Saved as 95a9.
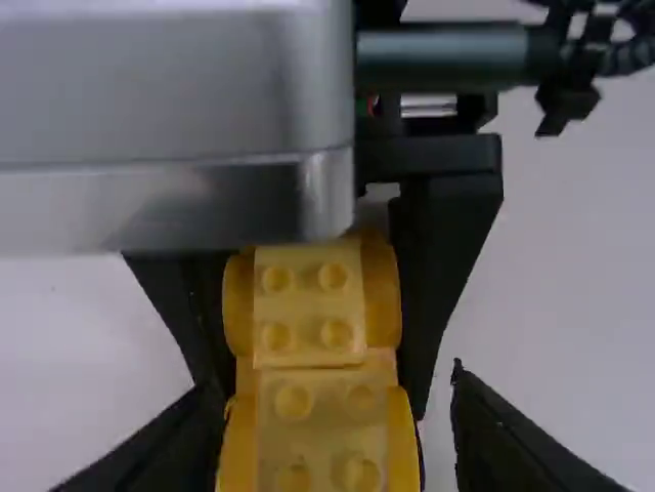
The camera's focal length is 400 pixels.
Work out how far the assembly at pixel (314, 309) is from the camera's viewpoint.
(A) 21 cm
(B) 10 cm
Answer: (B) 10 cm
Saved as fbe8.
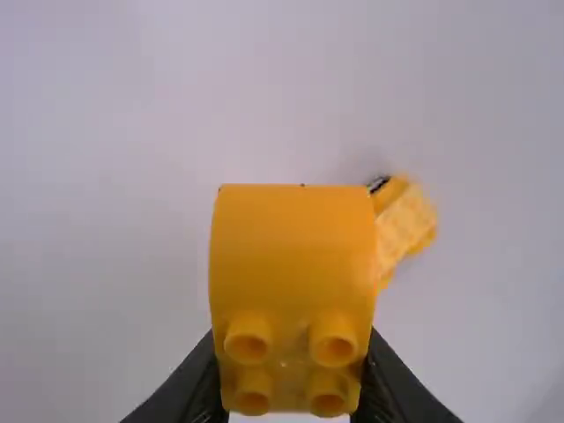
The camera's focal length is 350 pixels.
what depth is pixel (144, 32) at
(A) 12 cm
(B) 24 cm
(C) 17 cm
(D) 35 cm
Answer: (B) 24 cm
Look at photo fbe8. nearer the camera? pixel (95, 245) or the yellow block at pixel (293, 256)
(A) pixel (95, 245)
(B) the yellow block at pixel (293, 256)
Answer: (B) the yellow block at pixel (293, 256)
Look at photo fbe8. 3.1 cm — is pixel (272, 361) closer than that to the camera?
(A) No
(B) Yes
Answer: (A) No
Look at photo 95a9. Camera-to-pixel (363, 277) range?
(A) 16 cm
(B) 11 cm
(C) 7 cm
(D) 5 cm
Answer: (B) 11 cm
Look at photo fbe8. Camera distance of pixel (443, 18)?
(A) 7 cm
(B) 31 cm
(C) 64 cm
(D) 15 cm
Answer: (B) 31 cm
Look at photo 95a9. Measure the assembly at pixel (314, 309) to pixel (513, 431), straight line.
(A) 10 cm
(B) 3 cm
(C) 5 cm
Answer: (C) 5 cm
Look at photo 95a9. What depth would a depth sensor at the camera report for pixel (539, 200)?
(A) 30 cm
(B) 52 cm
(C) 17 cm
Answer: (C) 17 cm
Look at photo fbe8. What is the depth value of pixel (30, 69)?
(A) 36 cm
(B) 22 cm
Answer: (B) 22 cm
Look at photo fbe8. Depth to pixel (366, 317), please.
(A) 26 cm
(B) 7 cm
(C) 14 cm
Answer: (B) 7 cm
